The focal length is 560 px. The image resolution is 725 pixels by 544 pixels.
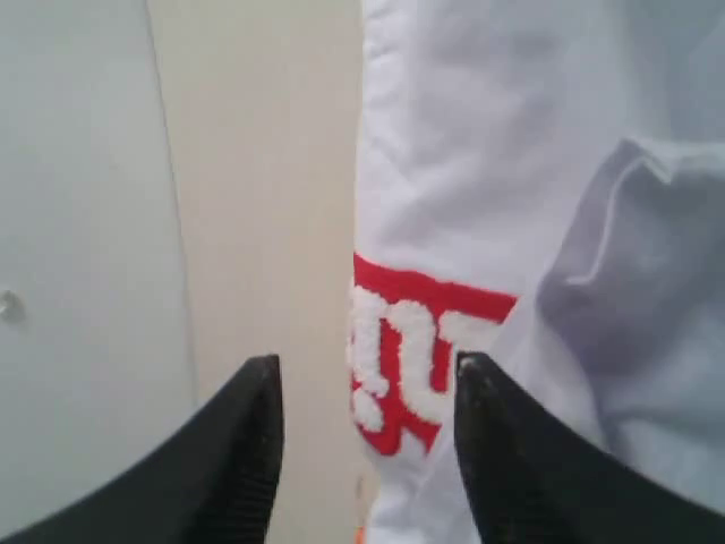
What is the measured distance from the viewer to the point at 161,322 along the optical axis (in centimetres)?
44.3

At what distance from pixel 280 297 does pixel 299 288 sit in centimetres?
2.2

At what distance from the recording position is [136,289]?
1.398 ft

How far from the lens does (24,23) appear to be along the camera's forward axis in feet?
1.184

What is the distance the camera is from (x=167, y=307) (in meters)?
0.446

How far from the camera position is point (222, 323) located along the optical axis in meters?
0.407

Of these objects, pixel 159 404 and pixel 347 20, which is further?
pixel 159 404

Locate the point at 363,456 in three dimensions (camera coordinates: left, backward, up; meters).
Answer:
(-0.001, -0.309, -0.115)

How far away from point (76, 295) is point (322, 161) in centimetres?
21.7

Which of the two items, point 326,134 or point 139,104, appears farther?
point 139,104

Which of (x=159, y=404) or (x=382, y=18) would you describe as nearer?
(x=382, y=18)

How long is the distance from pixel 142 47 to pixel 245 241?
0.175m

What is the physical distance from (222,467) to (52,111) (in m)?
0.372

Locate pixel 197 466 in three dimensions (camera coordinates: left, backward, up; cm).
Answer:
(2.2, -7.6, -3.0)

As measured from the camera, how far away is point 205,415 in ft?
0.297

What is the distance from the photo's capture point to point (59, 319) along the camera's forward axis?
1.272 feet

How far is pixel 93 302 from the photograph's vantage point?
1.325ft
